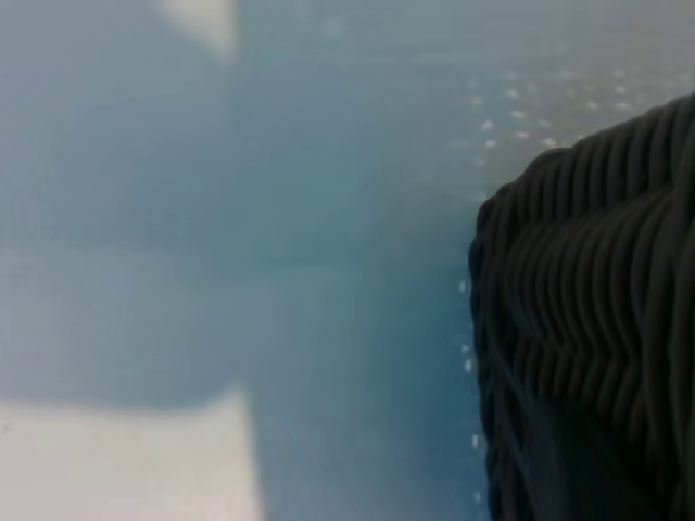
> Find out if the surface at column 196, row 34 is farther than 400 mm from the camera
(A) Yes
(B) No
B
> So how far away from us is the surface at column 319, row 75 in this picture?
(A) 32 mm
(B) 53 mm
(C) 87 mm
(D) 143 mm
D
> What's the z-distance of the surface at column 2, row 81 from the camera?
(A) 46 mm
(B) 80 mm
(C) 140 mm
C
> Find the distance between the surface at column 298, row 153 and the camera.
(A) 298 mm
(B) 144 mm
B
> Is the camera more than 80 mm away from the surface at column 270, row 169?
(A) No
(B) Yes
B
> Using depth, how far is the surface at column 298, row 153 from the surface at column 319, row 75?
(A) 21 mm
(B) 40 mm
A
